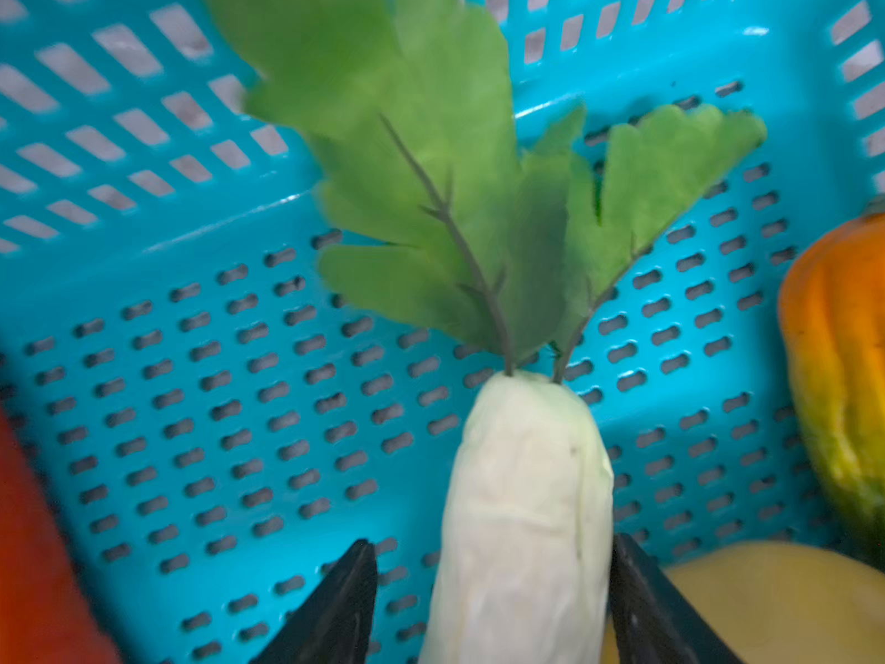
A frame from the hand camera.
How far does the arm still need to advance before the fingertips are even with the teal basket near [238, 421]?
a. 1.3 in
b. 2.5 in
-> a
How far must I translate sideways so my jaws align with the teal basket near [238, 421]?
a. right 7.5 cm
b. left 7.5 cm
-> b
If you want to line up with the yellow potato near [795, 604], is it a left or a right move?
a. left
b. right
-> b
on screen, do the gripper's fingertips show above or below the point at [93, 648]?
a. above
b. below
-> a
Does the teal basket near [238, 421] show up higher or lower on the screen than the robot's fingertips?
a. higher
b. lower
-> a
